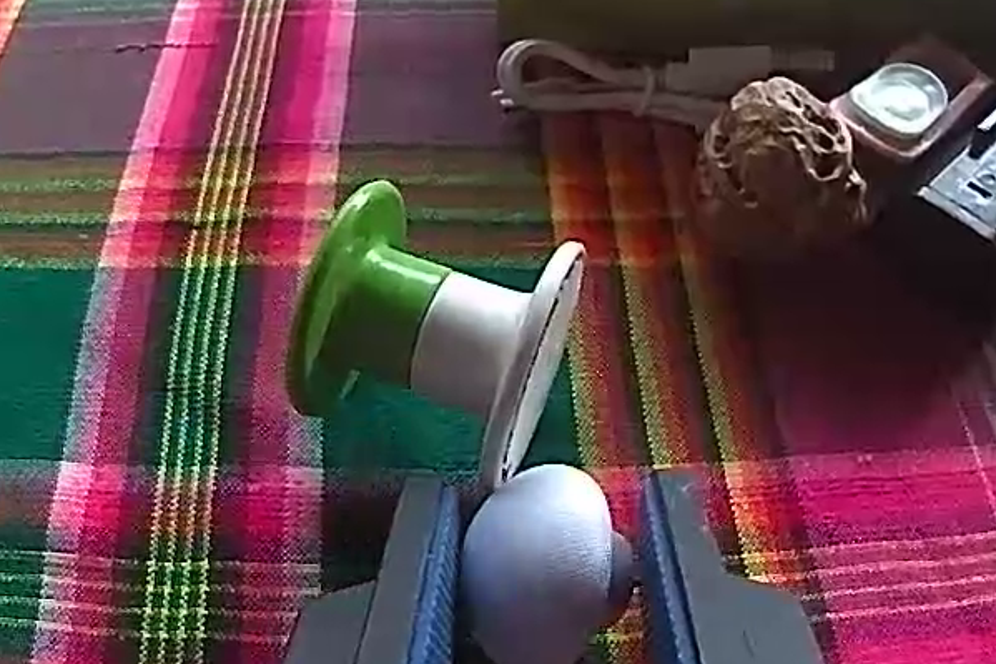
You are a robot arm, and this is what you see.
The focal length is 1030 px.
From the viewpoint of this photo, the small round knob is 0.108 m away.
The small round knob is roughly 0.019 m across.
